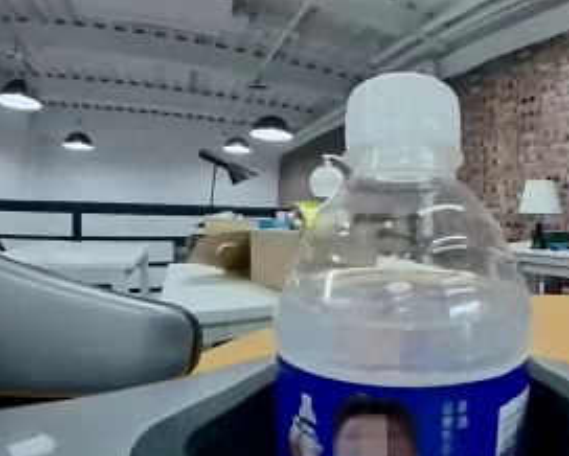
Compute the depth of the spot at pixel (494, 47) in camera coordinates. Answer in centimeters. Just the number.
196.2
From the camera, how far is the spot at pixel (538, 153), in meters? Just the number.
1.680
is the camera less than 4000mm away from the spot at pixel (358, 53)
Yes
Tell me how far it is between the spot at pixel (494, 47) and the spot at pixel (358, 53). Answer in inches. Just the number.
57.1
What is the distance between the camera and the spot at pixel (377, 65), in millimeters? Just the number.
3047
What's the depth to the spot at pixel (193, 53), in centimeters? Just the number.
352.5
